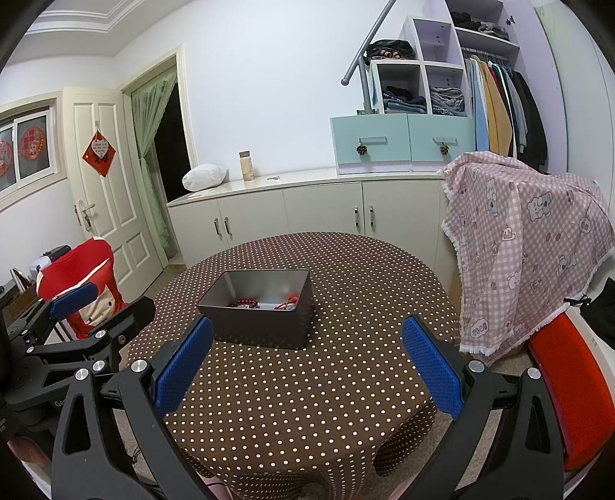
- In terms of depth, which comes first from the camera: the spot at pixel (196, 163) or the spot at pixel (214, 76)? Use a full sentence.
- Checking the spot at pixel (196, 163) against the spot at pixel (214, 76), the one with less depth is the spot at pixel (214, 76).
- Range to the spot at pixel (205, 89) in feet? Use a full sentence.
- The distance between the lens and the spot at pixel (205, 89) is 4.4 ft.
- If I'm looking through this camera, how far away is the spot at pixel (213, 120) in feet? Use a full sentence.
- The z-distance from the camera to the spot at pixel (213, 120) is 4.7 ft.
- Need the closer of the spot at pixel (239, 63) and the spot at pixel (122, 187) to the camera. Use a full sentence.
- In the depth comparison of the spot at pixel (239, 63) and the spot at pixel (122, 187), the closer one is the spot at pixel (239, 63).
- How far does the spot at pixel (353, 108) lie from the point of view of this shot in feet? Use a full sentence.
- Looking through the camera, the spot at pixel (353, 108) is about 4.0 ft away.
